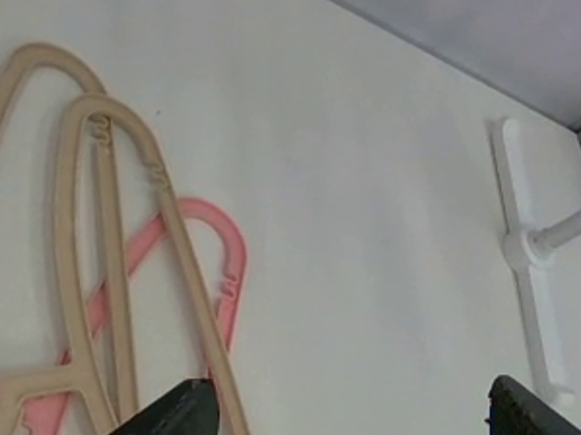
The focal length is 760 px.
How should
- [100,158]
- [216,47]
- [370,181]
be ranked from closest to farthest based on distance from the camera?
[100,158] < [216,47] < [370,181]

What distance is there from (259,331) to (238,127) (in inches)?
7.60

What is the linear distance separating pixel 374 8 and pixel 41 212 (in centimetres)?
52.3

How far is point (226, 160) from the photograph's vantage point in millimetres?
654

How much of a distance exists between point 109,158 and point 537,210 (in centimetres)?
57.0

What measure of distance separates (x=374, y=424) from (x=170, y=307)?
0.198 m

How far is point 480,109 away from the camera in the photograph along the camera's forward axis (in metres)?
0.965

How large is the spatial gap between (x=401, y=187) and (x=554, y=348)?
0.240 metres

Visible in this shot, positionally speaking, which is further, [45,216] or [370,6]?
[370,6]

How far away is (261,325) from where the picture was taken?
1.940ft

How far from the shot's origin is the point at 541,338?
2.572 feet

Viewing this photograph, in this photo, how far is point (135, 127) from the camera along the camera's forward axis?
602 mm

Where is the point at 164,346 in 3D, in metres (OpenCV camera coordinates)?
(-0.088, 0.091, 0.531)

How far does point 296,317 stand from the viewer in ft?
2.025

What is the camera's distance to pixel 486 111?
0.974 metres

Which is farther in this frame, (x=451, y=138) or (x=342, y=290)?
(x=451, y=138)

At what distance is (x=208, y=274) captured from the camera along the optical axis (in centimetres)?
58.4

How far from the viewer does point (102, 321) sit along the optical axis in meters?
0.510

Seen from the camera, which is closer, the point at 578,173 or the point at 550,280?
the point at 550,280

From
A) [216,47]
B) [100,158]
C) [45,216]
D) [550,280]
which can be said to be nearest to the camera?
[45,216]

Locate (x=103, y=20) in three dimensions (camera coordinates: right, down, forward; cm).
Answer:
(-15.0, -15.8, 64.7)

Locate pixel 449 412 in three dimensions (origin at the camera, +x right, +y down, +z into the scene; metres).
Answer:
(0.146, 0.178, 0.672)

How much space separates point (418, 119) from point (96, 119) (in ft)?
1.326
